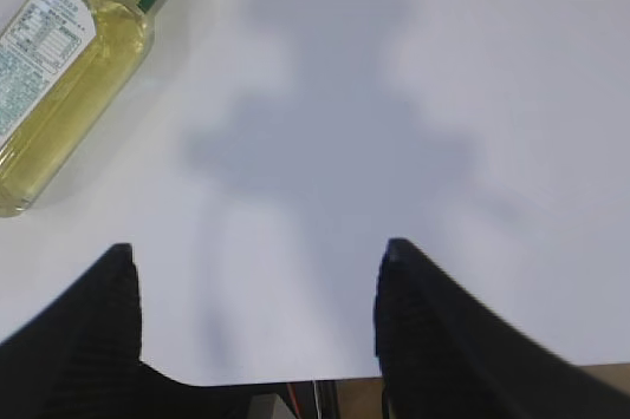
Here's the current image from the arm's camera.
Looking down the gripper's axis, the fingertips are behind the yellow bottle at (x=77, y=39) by 208 mm.
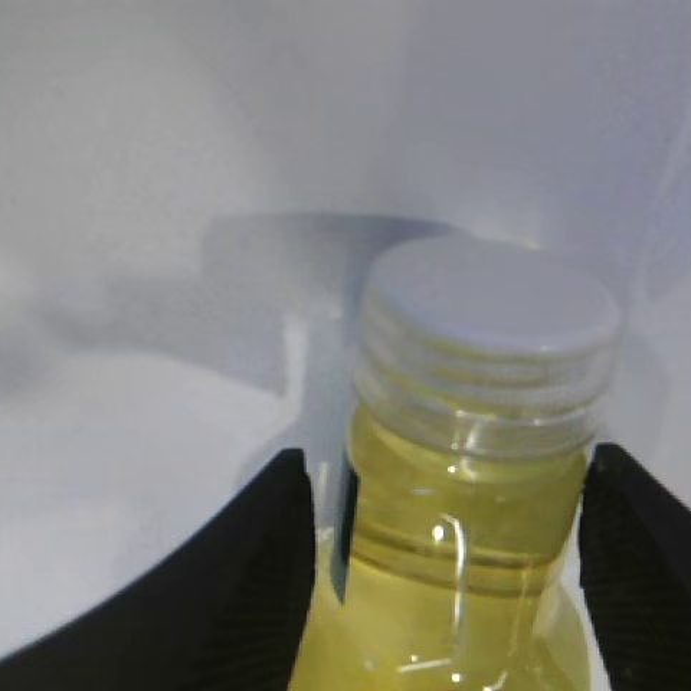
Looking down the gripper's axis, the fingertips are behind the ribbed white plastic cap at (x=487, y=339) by 26 mm.
